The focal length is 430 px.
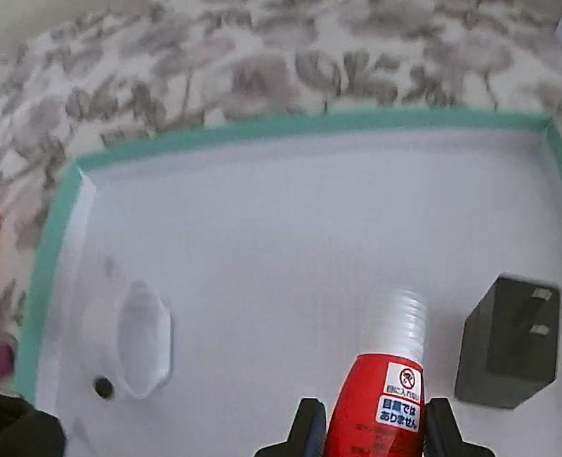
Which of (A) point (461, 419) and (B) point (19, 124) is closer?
(A) point (461, 419)

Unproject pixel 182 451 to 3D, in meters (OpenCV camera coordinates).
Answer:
(-0.050, 0.099, 0.177)

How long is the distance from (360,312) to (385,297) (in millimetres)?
75

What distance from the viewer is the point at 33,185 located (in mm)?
302

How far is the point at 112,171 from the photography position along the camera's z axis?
0.858 ft

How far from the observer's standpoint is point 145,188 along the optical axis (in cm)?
26.2

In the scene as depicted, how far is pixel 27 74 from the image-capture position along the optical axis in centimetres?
41.4

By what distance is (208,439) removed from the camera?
0.18 metres

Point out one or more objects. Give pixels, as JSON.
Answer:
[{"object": "clear dish", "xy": [144, 340]}]

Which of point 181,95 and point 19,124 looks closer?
point 181,95

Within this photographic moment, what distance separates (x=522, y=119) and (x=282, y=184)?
0.451 feet

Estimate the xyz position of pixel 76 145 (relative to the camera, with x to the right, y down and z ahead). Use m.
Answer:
(-0.163, -0.069, 0.311)

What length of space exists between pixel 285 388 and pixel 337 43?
0.25 metres

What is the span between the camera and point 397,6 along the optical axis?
324mm

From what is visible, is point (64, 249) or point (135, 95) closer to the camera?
point (64, 249)

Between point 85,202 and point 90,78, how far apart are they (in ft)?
0.54

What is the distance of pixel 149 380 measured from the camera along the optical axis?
18.7cm

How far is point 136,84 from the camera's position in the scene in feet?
1.09
